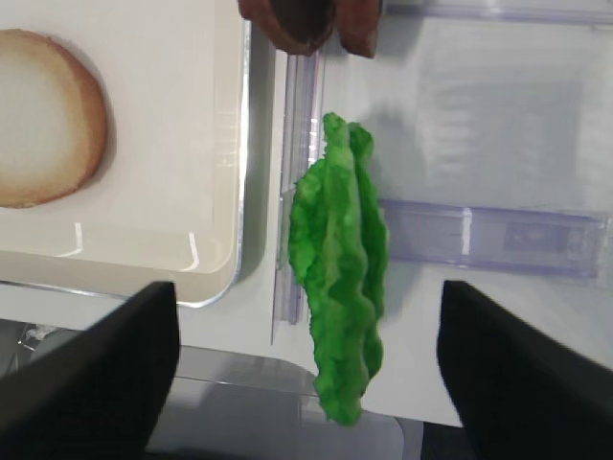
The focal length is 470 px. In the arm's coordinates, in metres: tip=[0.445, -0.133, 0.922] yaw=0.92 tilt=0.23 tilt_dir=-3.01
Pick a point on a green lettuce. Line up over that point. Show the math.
Green lettuce: at (341, 260)
Spot straight below the gripper: (316, 287)
Offset right in the picture ~ 0.008 m
Offset up in the picture ~ 0.010 m
Picture right, in the arm's axes = (cos(yaw), sin(yaw)) = (cos(0.92), sin(0.92)) = (0.606, 0.796)
Picture up, in the arm's axes = (-sin(yaw), cos(yaw)) = (-0.796, 0.606)
Move = offset right * picture right + offset up * picture up = 0.008 * (0.606, 0.796) + 0.010 * (-0.796, 0.606) = (-0.003, 0.012) m
Target = tip + move = (0.445, -0.133) + (-0.003, 0.012) = (0.442, -0.121) m
Length of the move = sqrt((-0.003)**2 + 0.012**2) = 0.012 m
Already lined up (within 0.02 m)? 0.012 < 0.02, so yes
